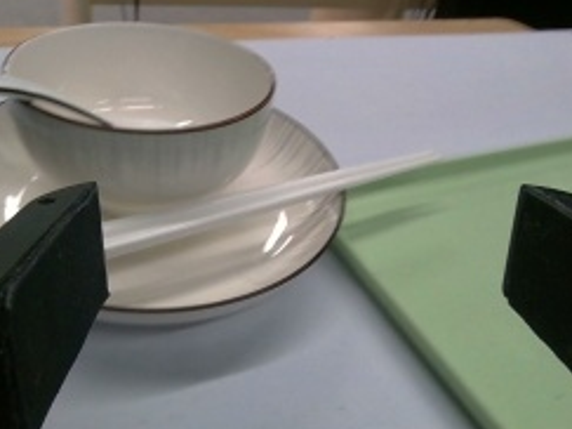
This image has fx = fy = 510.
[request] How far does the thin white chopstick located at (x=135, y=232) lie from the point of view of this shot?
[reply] about 8 inches
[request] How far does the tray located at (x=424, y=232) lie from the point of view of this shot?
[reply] about 11 inches
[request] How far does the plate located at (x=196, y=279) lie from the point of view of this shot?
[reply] about 9 inches
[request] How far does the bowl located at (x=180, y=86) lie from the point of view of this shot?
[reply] about 11 inches
